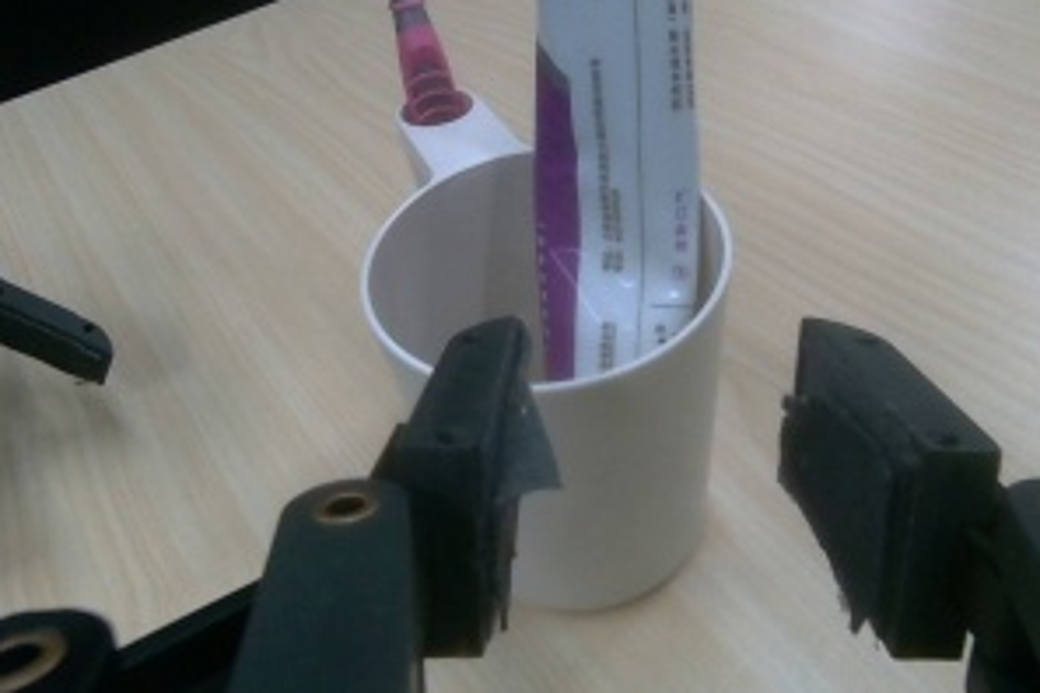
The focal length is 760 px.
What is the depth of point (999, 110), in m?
0.350
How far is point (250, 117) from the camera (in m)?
0.410
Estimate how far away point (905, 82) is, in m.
0.373
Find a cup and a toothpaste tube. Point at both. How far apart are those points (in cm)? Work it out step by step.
Cup: at (611, 530), depth ≈ 17.2 cm
Toothpaste tube: at (614, 71), depth ≈ 14.8 cm
Difference across the image ≈ 9.6 cm
Depth difference = 17.2 − 14.8 = 2.4 cm
Distance = √(difference across the image² + depth difference²) = √(9.6² + 2.4²) = 9.9 cm
